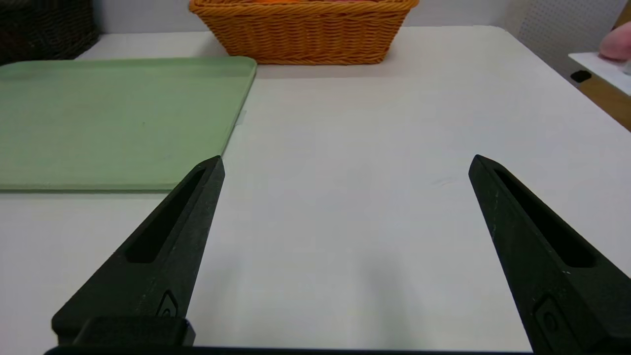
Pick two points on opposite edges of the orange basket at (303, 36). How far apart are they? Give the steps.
Physical size ≈ 24.3 cm
Edge pixels: (213, 32), (397, 32)
Size in pixels = 397 − 213 = 184 px
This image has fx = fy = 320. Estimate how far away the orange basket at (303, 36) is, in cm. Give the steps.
Distance from the camera = focal length × physical size ÷ size in pixels = 320 × 24.3 ÷ 184 = 42.3 cm
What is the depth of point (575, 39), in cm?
135.6
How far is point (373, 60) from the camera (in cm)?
45.3
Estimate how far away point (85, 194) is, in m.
0.271
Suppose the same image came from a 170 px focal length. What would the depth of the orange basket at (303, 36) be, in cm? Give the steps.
Distance from the camera = focal length × physical size ÷ size in pixels = 170 × 24.3 ÷ 184 = 22.5 cm
